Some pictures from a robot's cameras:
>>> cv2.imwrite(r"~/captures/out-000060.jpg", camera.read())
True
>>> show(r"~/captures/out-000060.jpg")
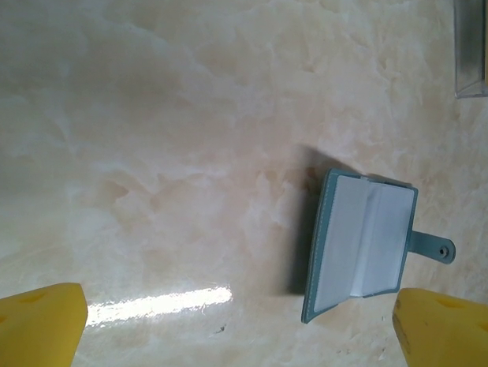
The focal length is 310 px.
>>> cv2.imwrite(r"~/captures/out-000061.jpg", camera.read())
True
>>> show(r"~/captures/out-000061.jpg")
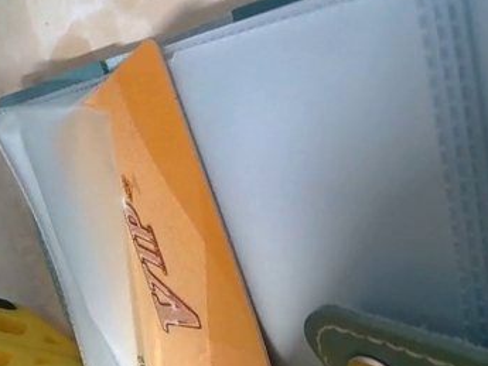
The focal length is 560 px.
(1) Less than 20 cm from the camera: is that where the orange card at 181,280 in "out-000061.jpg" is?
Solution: yes
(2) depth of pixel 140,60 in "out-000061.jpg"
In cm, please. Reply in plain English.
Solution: From where the picture was taken, pixel 140,60 in "out-000061.jpg" is about 10.1 cm away.
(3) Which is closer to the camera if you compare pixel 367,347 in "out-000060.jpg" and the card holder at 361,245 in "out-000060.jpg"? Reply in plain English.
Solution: Weighing pixel 367,347 in "out-000060.jpg" against the card holder at 361,245 in "out-000060.jpg" for camera distance, the nearer is the card holder at 361,245 in "out-000060.jpg".
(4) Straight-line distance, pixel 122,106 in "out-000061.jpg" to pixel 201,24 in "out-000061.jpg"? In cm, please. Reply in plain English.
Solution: The distance of pixel 122,106 in "out-000061.jpg" from pixel 201,24 in "out-000061.jpg" is about 2.2 cm.
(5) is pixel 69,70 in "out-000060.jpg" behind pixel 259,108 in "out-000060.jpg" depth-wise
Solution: no
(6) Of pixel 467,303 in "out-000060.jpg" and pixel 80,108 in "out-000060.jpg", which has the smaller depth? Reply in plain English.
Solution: Comparing pixel 467,303 in "out-000060.jpg" and pixel 80,108 in "out-000060.jpg", the smaller distance from the camera belongs to pixel 467,303 in "out-000060.jpg".
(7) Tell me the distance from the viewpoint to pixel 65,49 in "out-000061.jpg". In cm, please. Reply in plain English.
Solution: Pixel 65,49 in "out-000061.jpg" is at a depth of 14.1 cm.
